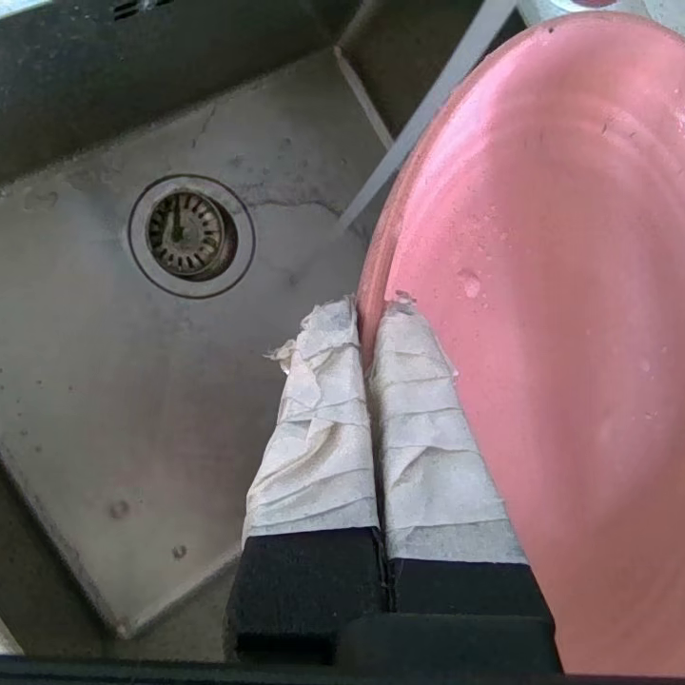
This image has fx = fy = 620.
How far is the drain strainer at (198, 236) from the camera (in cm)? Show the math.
True size ≈ 11.7 cm
Opposite edges: (128, 236), (253, 236)
Size in the image = 253 - 128 = 125 px
Depth = focal length × true size / size in the image = 620 × 11.7 / 125 = 58.0 cm
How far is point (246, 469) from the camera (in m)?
0.56
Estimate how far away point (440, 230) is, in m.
0.17
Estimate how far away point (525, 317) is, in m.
0.19
